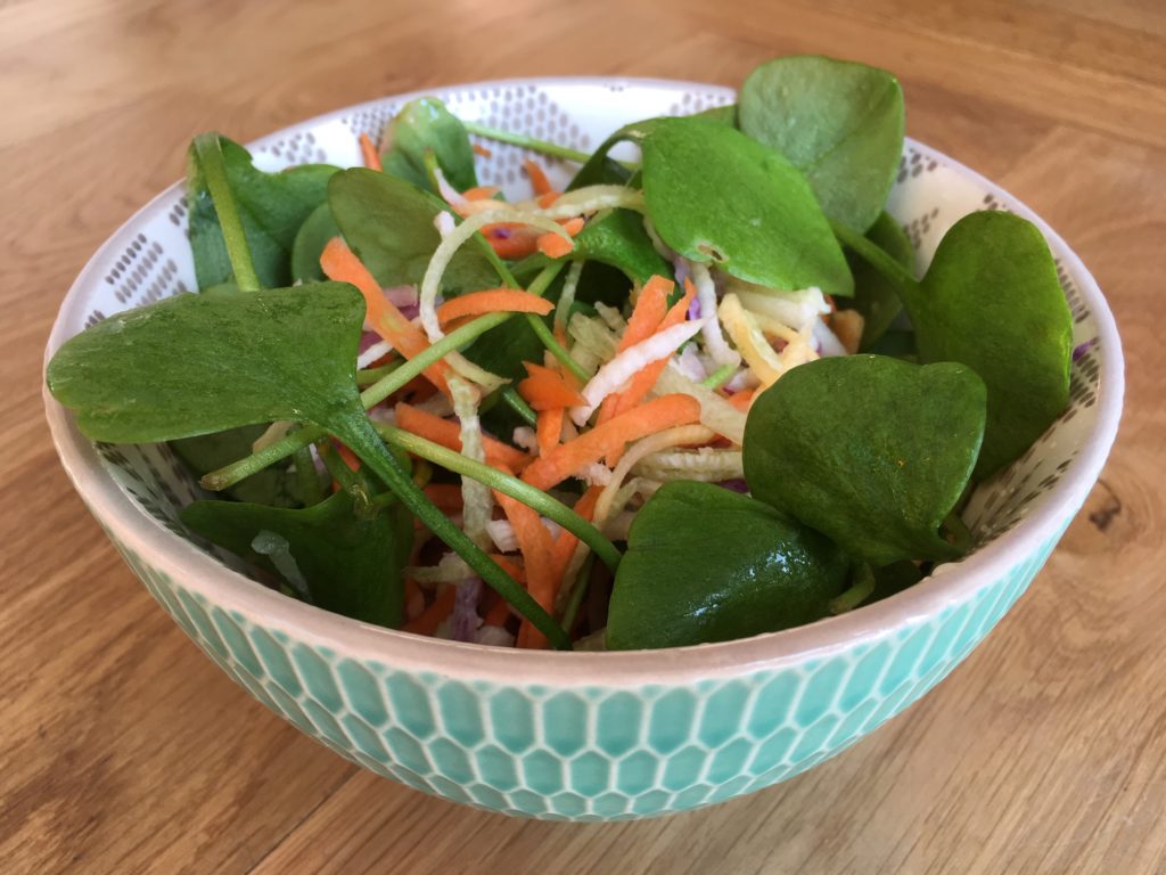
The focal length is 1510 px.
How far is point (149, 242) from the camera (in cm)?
26.8
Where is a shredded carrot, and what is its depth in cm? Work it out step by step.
Location: (612, 439)
Edges: (523, 479), (695, 399)
Span in the image = √((695 - 523)² + (479 - 399)²) = 190 px
Real span ≈ 3.0 cm
Distance = focal length × real span / span in the image = 1510 × 3.0 / 190 = 23.8 cm
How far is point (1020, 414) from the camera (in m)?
0.24
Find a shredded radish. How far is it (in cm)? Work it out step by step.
Location: (478, 454)
Edges: (462, 379), (483, 547)
Span in the image = √((483 - 462)² + (547 - 379)²) = 169 px
Real span ≈ 2.7 cm
Distance = focal length × real span / span in the image = 1510 × 2.7 / 169 = 24.1 cm
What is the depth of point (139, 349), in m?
0.21
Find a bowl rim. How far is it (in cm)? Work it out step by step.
Location: (589, 664)
Edges: (99, 517), (1086, 492)
Span in the image = √((1086 - 99)² + (517 - 492)²) = 987 px
Real span ≈ 12.7 cm
Distance = focal length × real span / span in the image = 1510 × 12.7 / 987 = 19.4 cm
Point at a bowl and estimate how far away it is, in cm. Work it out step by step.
Location: (584, 698)
Edges: (87, 503), (1033, 569)
Span in the image = √((1033 - 87)² + (569 - 503)²) = 948 px
Real span ≈ 12.7 cm
Distance = focal length × real span / span in the image = 1510 × 12.7 / 948 = 20.2 cm
